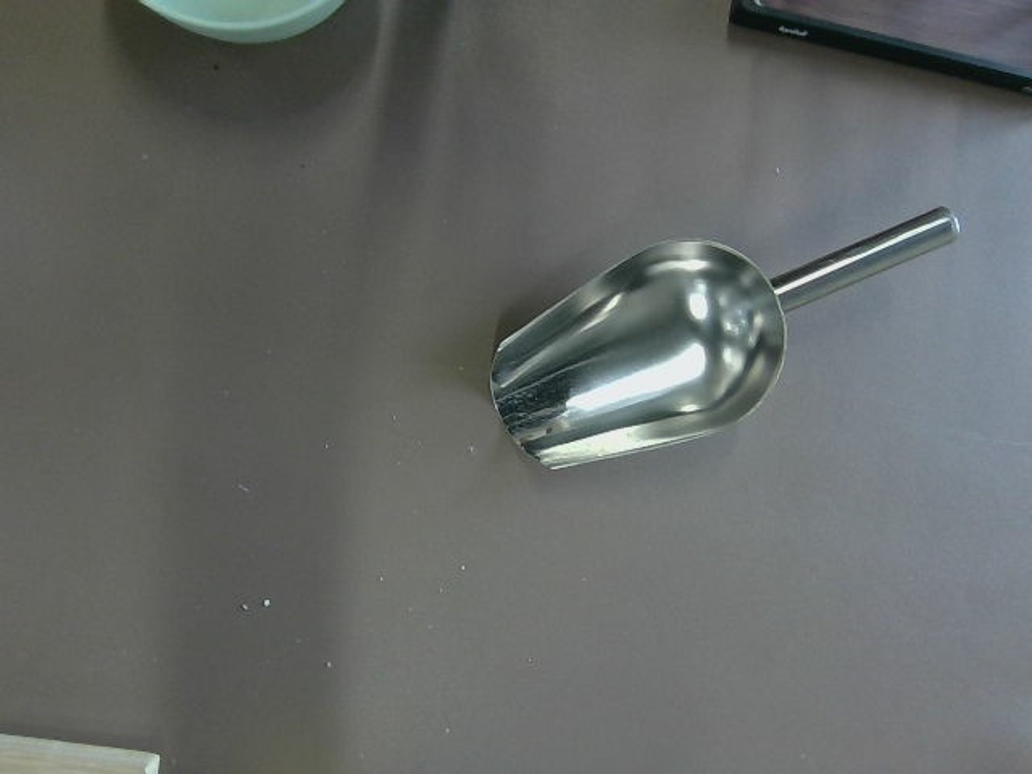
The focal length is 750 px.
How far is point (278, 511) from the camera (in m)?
0.39
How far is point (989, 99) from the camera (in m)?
0.42
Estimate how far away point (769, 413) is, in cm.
41.1
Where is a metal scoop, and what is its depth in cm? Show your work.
Position in the image: (661, 350)
Edge pixels: (512, 434), (859, 242)
Size in the image = √((859 - 512)² + (434 - 242)²) = 397 px
Physical size ≈ 20.0 cm
Depth = focal length × physical size / size in the image = 750 × 20.0 / 397 = 37.8 cm
